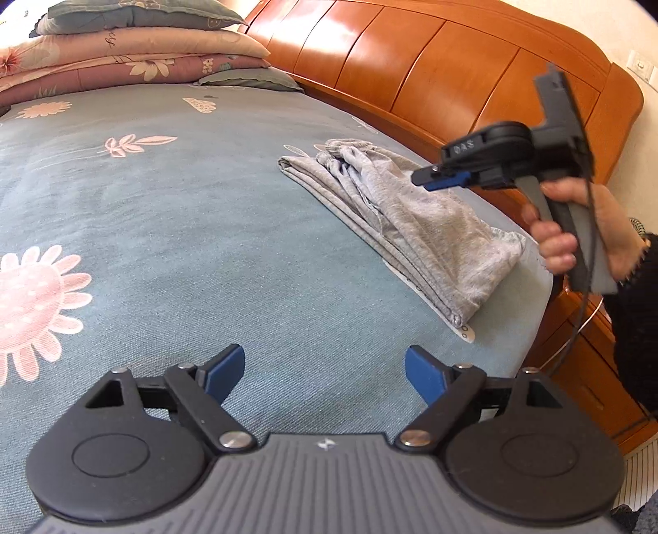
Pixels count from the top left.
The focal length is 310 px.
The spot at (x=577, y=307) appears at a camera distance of 44.7cm.
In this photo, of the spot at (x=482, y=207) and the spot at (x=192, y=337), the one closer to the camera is the spot at (x=192, y=337).
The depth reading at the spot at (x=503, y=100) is 59.6cm.
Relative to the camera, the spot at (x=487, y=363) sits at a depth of 26.4cm.
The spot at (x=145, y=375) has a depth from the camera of 15.2cm.
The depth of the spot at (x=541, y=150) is 16.4cm.
